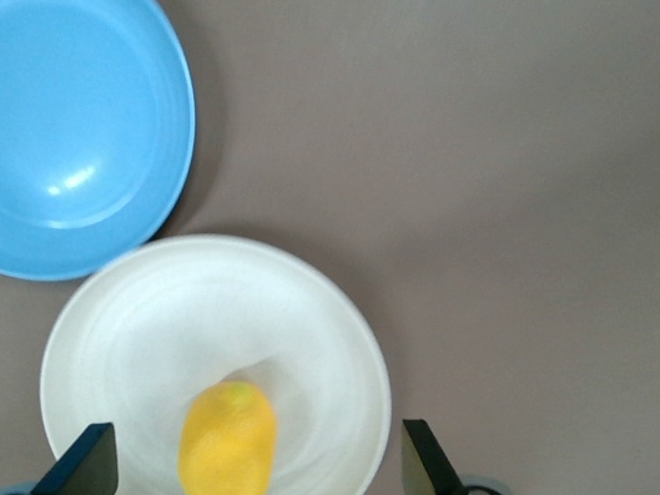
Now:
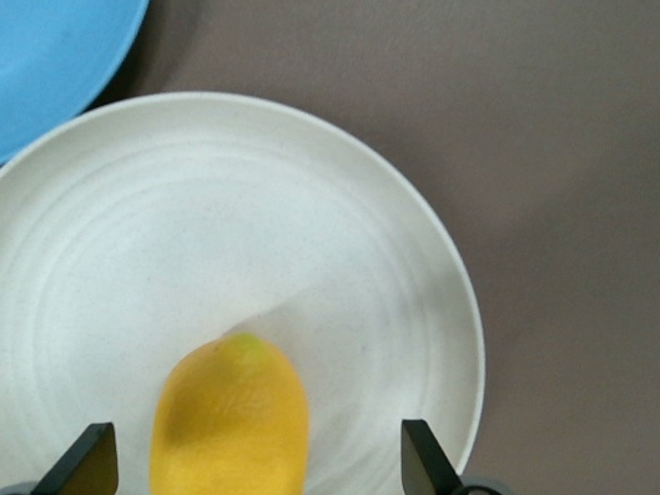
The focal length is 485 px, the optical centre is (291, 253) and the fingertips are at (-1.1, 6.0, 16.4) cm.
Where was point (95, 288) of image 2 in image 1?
[145, 342]
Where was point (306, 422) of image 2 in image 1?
[274, 438]
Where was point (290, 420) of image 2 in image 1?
[262, 438]
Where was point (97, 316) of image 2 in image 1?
[146, 359]
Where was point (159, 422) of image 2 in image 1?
[184, 433]
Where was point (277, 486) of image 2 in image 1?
[252, 476]
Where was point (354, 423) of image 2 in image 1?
[311, 436]
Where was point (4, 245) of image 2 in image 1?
[90, 318]
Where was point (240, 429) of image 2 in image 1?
[231, 443]
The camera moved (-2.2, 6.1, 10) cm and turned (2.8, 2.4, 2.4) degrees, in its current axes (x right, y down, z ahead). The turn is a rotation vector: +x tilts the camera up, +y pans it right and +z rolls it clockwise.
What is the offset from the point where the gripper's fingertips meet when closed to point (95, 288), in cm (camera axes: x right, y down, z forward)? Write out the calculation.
Match in image 1: (145, 342)
Lens distortion: small
Corrected for the turn = (145, 342) rotated by (-2.8, -2.4, -2.4) degrees = (125, 375)
Disparity in y = 375 − 288 = 87 px
Pixels from centre = 375 − 253 = 122 px
Depth = (focal length × move down − pixels from centre × move ahead) / disparity = (485 × 6.1 − 122 × 10) / 87 = (2958.5 − 1220) / 87 = 1738.5 / 87 = 20.0 cm
Right of the camera = (x − centre x) × depth / focal length = (95 − 291) × 20.0 / 485 = -8.1 cm
Down from the camera = (y − centre y) × depth / focal length = (288 − 253) × 20.0 / 485 = 1.4 cm
Offset = (right, down, depth) − fingertips = (-8.1, 1.4, 20.0) − (-1.1, 6.0, 16.4) = (-7.0, -4.6, 3.6) cm
Between the fingers? no
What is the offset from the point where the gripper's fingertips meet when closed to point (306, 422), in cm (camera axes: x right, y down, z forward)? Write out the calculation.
Match in image 1: (274, 438)
Lens distortion: small
Corrected for the turn = (274, 438) rotated by (-2.8, -2.4, -2.4) degrees = (262, 467)
Disparity in y = 467 − 422 = 45 px
Pixels from centre = 467 − 253 = 214 px
Depth = (focal length × move down − pixels from centre × move ahead) / disparity = (485 × 6.1 − 214 × 10) / 45 = (2958.5 − 2140) / 45 = 818.5 / 45 = 18.2 cm
Right of the camera = (x − centre x) × depth / focal length = (306 − 291) × 18.2 / 485 = 0.6 cm
Down from the camera = (y − centre y) × depth / focal length = (422 − 253) × 18.2 / 485 = 6.3 cm
Offset = (right, down, depth) − fingertips = (0.6, 6.3, 18.2) − (-1.1, 6.0, 16.4) = (1.7, 0.3, 1.8) cm
Between the fingers? no
